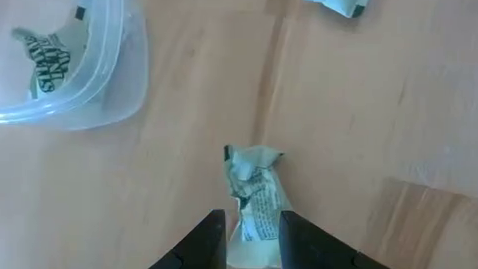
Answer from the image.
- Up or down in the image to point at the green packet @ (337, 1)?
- Up, in the image.
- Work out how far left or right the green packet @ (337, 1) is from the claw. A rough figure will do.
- Looks like 4 centimetres right.
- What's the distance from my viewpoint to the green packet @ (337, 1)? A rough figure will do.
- About 14 centimetres.
